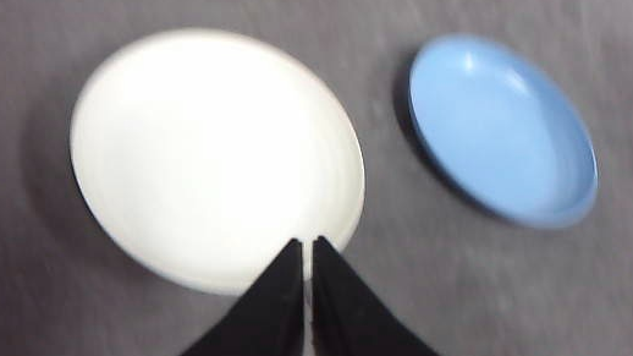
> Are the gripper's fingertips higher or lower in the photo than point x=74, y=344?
higher
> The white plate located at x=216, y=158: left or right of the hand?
left
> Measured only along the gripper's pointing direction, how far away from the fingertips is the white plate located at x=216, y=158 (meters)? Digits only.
0.255
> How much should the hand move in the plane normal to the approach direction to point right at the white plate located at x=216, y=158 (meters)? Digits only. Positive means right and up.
-0.066, -0.092
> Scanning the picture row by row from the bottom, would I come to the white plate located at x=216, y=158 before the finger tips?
no
